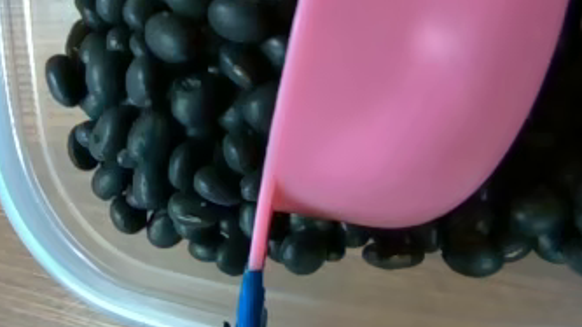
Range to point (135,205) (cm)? around 12.3cm
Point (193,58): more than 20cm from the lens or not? nope
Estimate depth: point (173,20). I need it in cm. around 10.9cm
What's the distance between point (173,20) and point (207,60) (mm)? around 10mm
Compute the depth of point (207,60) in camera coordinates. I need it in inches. around 4.4in
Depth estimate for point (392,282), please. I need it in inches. around 6.7in
